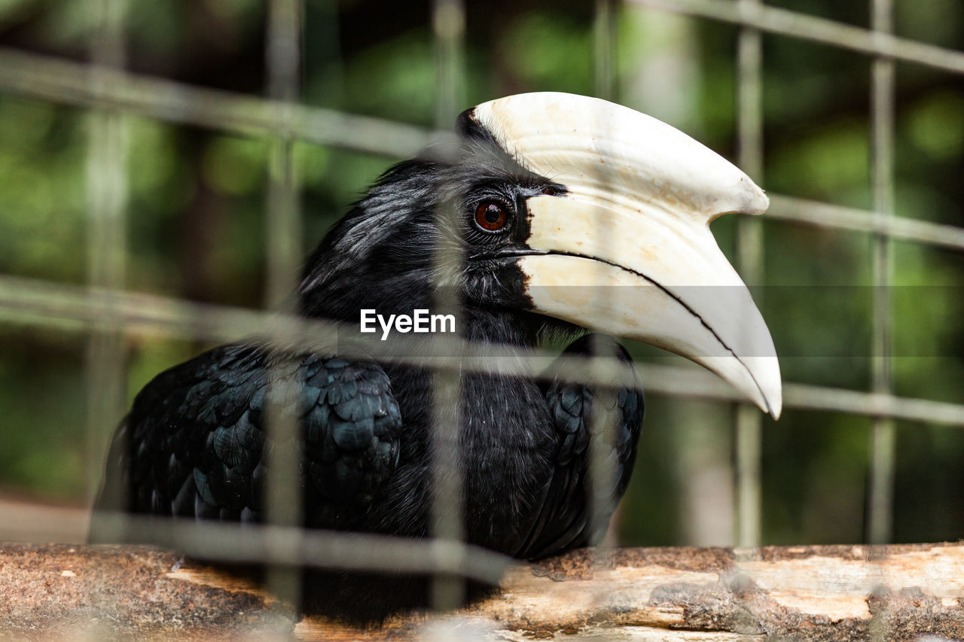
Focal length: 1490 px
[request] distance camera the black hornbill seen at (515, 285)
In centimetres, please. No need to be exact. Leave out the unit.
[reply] 78
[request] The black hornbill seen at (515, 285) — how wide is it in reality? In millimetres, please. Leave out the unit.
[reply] 215
